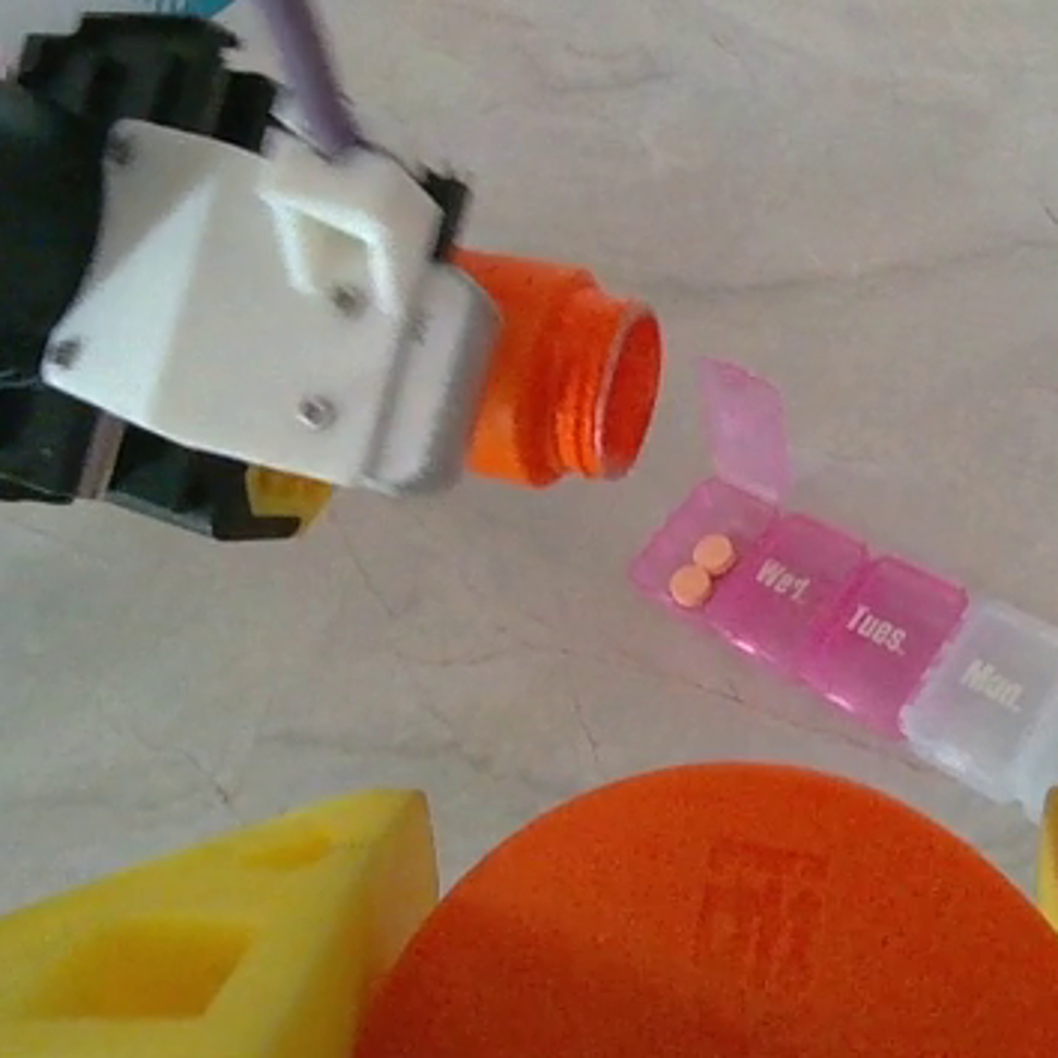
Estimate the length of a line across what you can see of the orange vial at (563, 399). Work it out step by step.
Real size ~ 4.6 cm
Edges: (556, 264), (568, 473)
Size in the image = sqrt((568 - 556)**2 + (473 - 264)**2) = 209 px
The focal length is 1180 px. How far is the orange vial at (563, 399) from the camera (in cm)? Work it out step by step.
Depth = focal length * real size / size in the image = 1180 * 4.6 / 209 = 26.0 cm
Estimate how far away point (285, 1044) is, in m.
0.062
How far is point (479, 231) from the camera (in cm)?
47.0
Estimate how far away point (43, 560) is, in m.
0.413
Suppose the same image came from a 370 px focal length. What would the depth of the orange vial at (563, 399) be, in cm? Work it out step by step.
Depth = focal length * real size / size in the image = 370 * 4.6 / 209 = 8.1 cm
